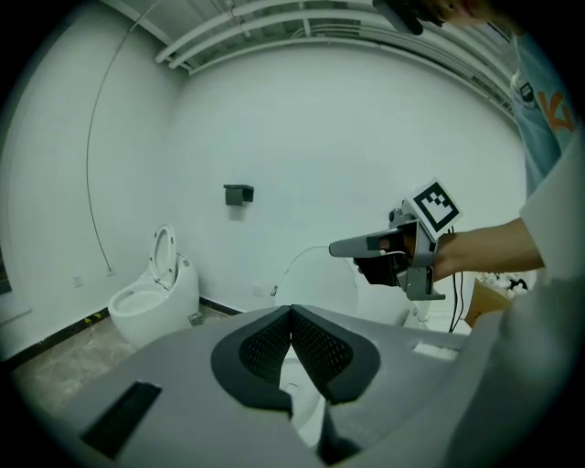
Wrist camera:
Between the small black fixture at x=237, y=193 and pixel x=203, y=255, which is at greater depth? Pixel x=203, y=255
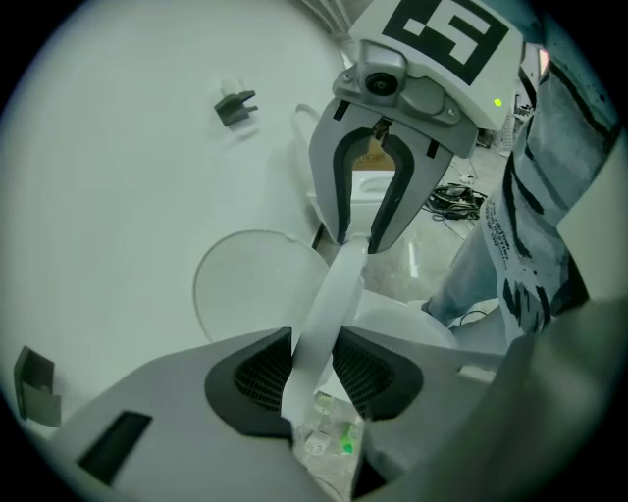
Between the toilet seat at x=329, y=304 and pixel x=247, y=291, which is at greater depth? Pixel x=247, y=291
